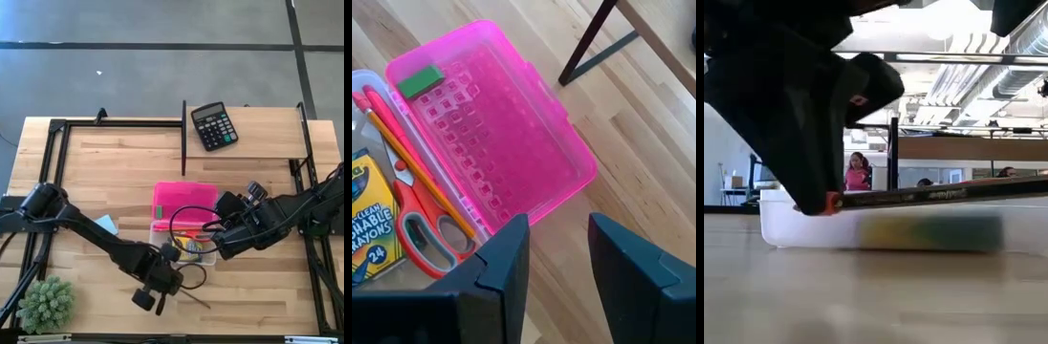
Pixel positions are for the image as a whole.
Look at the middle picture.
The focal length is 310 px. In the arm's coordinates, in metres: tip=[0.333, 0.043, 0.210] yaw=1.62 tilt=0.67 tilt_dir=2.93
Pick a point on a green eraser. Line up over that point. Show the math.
Green eraser: pixel (421, 81)
Going straight down, the gripper lands at: (501, 249)
Error right in the picture ≈ -0.094 m
Error up in the picture ≈ 0.176 m
Picture right, in the arm's axes = (cos(yaw), sin(yaw)) = (cos(1.62), sin(1.62)) = (-0.049, 0.999)
Picture up, in the arm's axes = (-sin(yaw), cos(yaw)) = (-0.999, -0.049)
Move = error right * picture right + error up * picture up = -0.094 * (-0.049, 0.999) + 0.176 * (-0.999, -0.049) = (-0.171, -0.103) m
Target = tip + move = (0.333, 0.043) + (-0.171, -0.103) = (0.162, -0.060) m
Distance to move = sqrt((-0.171)^2 + (-0.103)^2) = 0.200 m
Already lined up (within 0.02 m)? 0.200 >= 0.02, so no
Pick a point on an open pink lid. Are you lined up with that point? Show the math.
Open pink lid: pixel (499, 134)
Going straight down, the gripper lands at: (501, 249)
Error right in the picture ≈ -0.007 m
Error up in the picture ≈ 0.126 m
Picture right, in the arm's axes = (cos(yaw), sin(yaw)) = (cos(1.62), sin(1.62)) = (-0.049, 0.999)
Picture up, in the arm's axes = (-sin(yaw), cos(yaw)) = (-0.999, -0.049)
Move = error right * picture right + error up * picture up = -0.007 * (-0.049, 0.999) + 0.126 * (-0.999, -0.049) = (-0.126, -0.013) m
Target = tip + move = (0.333, 0.043) + (-0.126, -0.013) = (0.207, 0.030) m
Distance to move = sqrt((-0.126)^2 + (-0.013)^2) = 0.127 m
Lined up (within 0.02 m)? 0.127 >= 0.02, so no
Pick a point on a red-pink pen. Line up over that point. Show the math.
Red-pink pen: pixel (373, 103)
Going straight down, the gripper lands at: (501, 249)
Error right in the picture ≈ -0.134 m
Error up in the picture ≈ 0.138 m
Picture right, in the arm's axes = (cos(yaw), sin(yaw)) = (cos(1.62), sin(1.62)) = (-0.049, 0.999)
Picture up, in the arm's axes = (-sin(yaw), cos(yaw)) = (-0.999, -0.049)
Move = error right * picture right + error up * picture up = -0.134 * (-0.049, 0.999) + 0.138 * (-0.999, -0.049) = (-0.131, -0.141) m
Target = tip + move = (0.333, 0.043) + (-0.131, -0.141) = (0.202, -0.098) m
Distance to move = sqrt((-0.131)^2 + (-0.141)^2) = 0.192 m
Already lined up (within 0.02 m)? 0.192 >= 0.02, so no
